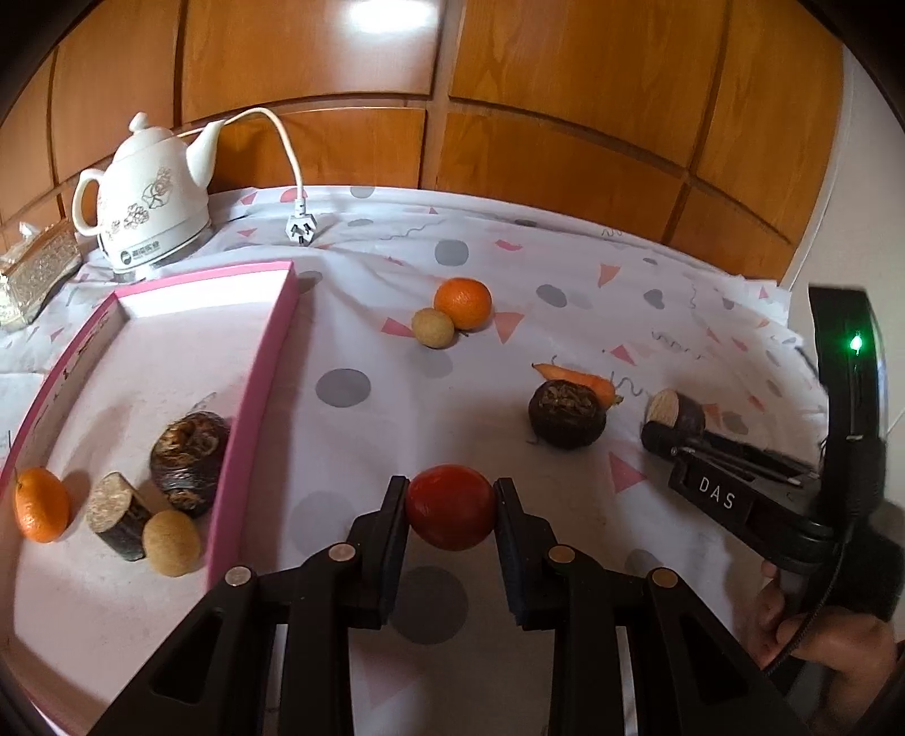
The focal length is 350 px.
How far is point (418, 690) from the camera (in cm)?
9.0
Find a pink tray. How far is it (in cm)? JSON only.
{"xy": [255, 419], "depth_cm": 14.6}
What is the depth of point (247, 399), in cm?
13.5
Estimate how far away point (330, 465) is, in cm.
15.1
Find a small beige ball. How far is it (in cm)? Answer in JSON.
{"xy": [433, 327], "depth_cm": 21.1}
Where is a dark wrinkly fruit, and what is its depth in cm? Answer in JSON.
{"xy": [190, 456], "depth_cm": 11.1}
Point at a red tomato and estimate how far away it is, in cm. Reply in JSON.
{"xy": [450, 507], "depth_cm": 10.1}
